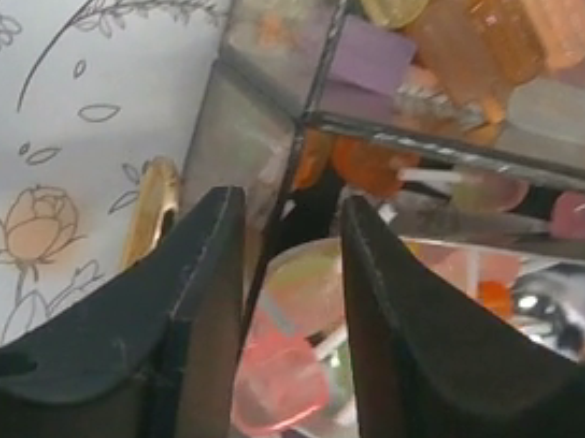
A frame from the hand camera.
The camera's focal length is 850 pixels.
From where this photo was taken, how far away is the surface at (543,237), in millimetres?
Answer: 228
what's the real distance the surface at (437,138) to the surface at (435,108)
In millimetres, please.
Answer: 16
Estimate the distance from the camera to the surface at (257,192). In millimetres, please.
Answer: 160
